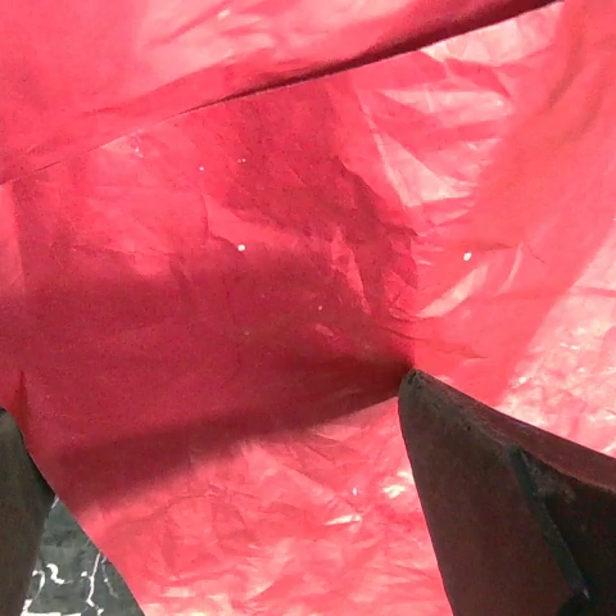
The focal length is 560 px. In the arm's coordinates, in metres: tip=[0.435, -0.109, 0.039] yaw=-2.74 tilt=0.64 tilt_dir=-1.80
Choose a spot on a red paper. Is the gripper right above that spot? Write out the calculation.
Red paper: pixel (208, 266)
Where the gripper would land: (232, 379)
Error right in the image ≈ -0.008 m
Error up in the image ≈ 0.034 m
Image right, in the arm's axes = (cos(yaw), sin(yaw)) = (cos(-2.74), sin(-2.74)) = (-0.920, -0.391)
Image up, in the arm's axes = (-sin(yaw), cos(yaw)) = (0.391, -0.920)
Move = error right * image right + error up * image up = -0.008 * (-0.920, -0.391) + 0.034 * (0.391, -0.920) = (0.021, -0.028) m
New position = tip + move = (0.435, -0.109) + (0.021, -0.028) = (0.456, -0.137) m
Distance to move = sqrt(0.021^2 + (-0.028)^2) = 0.035 m
Lined up (within 0.02 m)? 0.035 >= 0.02, so no
